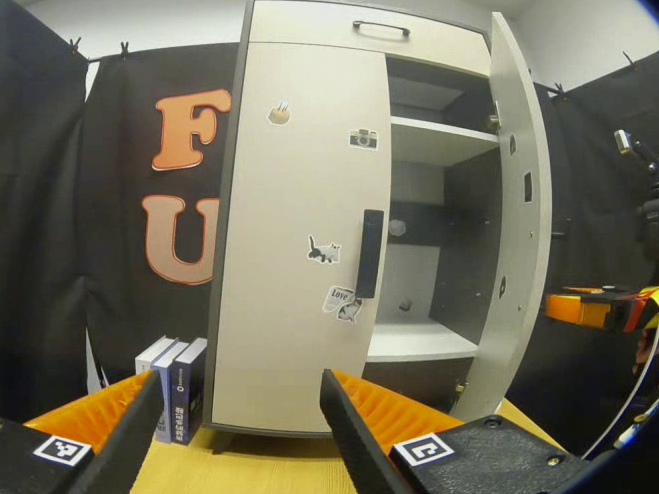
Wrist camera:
pixel column 247, row 329 distance from lens (mm)	492
pixel column 59, row 95 depth (mm)	655
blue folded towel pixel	not in the image
white shelf pixel	column 441, row 141
